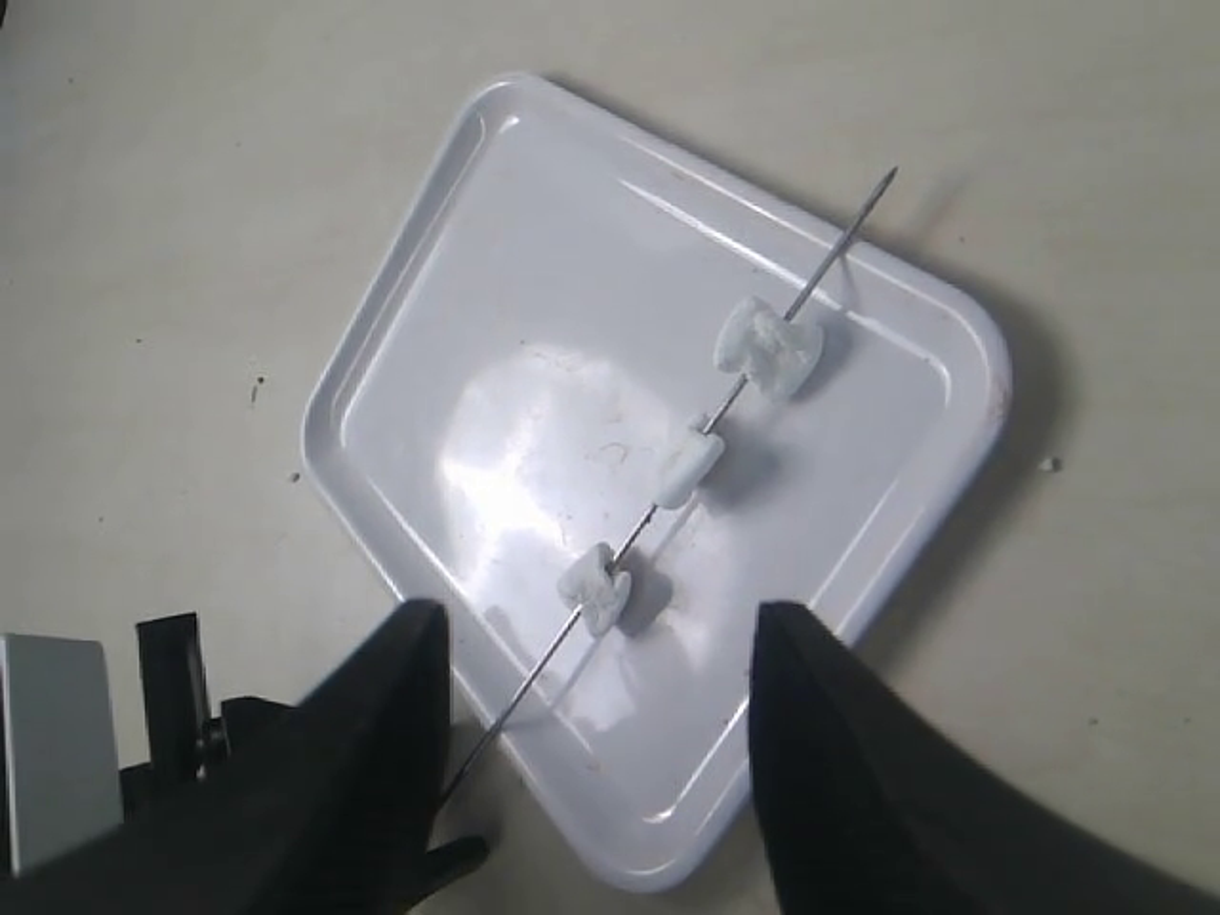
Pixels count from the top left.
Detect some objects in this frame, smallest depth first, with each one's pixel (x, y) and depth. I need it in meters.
- white marshmallow: [778, 355]; 0.276 m
- white marshmallow: [691, 452]; 0.280 m
- white marshmallow: [588, 586]; 0.301 m
- white tray: [500, 401]; 0.355 m

